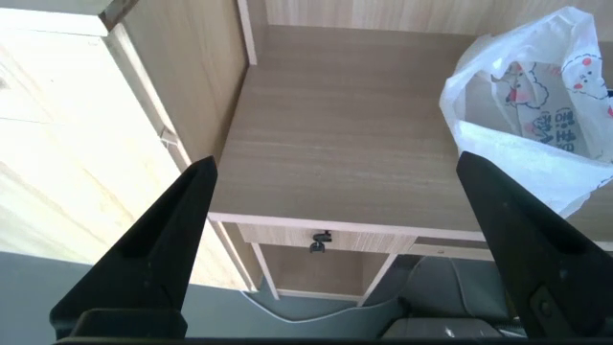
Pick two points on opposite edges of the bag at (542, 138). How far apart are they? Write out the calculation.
Actual span ~ 27.6 cm
Edges: (506, 33), (569, 215)
Apparent span = sqrt((569 - 506)**2 + (215 - 33)**2) = 193 px
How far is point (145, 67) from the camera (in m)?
0.321
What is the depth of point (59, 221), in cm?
69.8
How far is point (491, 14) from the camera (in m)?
0.650
